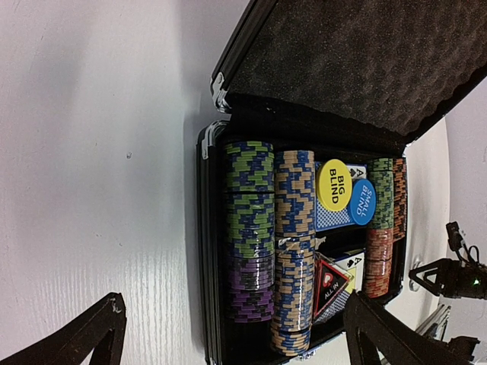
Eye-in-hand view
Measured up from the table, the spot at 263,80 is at 5.2 centimetres.
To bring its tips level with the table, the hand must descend 10.9 centimetres.
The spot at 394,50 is 11.4 centimetres above the table.
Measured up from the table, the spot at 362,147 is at 3.8 centimetres.
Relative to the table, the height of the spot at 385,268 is 4.5 centimetres.
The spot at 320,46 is 8.8 centimetres above the table.
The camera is 19.3 centimetres above the table.
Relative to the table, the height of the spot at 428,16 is 15.3 centimetres.
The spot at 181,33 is 0.0 centimetres above the table.
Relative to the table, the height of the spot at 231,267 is 3.5 centimetres.
